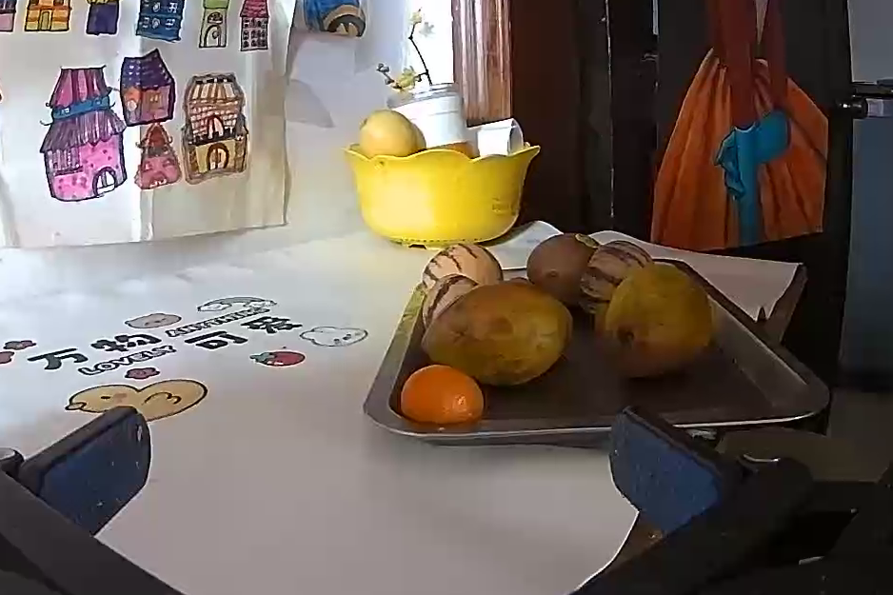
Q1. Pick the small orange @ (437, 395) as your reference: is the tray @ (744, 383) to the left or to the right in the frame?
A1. right

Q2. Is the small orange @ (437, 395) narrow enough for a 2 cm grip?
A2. no

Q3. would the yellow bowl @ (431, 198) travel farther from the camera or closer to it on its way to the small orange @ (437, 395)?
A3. closer

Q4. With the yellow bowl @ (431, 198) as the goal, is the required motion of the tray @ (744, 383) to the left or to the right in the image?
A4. left

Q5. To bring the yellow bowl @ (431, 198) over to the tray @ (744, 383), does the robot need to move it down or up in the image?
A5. down

